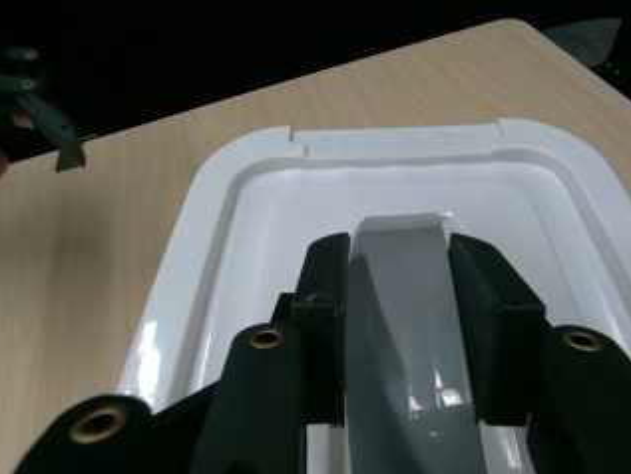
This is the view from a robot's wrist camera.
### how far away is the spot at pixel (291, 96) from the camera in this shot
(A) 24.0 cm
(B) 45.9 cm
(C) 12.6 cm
(B)

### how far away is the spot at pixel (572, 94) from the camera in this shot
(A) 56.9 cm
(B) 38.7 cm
(B)

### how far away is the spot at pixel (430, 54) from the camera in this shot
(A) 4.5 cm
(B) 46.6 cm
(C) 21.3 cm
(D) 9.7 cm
(B)

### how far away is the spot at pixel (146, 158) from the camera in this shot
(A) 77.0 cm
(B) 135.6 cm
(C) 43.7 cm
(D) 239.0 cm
(C)

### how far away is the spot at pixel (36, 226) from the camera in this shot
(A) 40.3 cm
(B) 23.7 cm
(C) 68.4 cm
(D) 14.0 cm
(A)

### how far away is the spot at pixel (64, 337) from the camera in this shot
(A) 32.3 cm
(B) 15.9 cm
(A)

